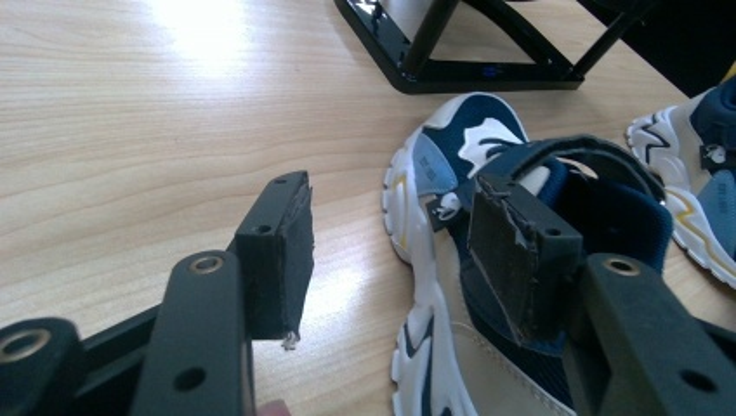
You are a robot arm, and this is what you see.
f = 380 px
Q1. Find the depth of the point at <54, 305>. Give it in cm. Answer in a sentence.
A1. From where the picture was taken, the point at <54, 305> is about 13.3 cm away.

Q2. How far apart are the point at <328, 189> and the point at <54, 305> in real space, point to point? Give it in cm. Answer in a sentence.
A2. The 3D distance between the point at <328, 189> and the point at <54, 305> comes to 12.6 cm.

Q3. which one is more distant the point at <540, 255> or the point at <674, 207>
Answer in a sentence.
A3. Checking the point at <540, 255> against the point at <674, 207>, the farther from the camera turns out to be the point at <674, 207>.

Q4. I want to know how far the point at <479, 85> is from the camera. Give it in cm. Answer in a sentence.
A4. Measured from the camera, the point at <479, 85> is 33.2 cm away.

Q5. How far from the point at <479, 85> is the point at <587, 111>? Give it in cm. Answer in a sentence.
A5. A straight line from the point at <587, 111> to the point at <479, 85> would be 15.4 cm long.

Q6. what depth is the point at <328, 189> at
Give it in cm. Answer in a sentence.
A6. The distance from the camera to the point at <328, 189> comes out to 21.0 cm.

Q7. Work out how far the point at <436, 221> is from the camera's viewpoint. Give it in cm. Answer in a sentence.
A7. Along the camera's viewing axis, the point at <436, 221> is 16.0 cm out.

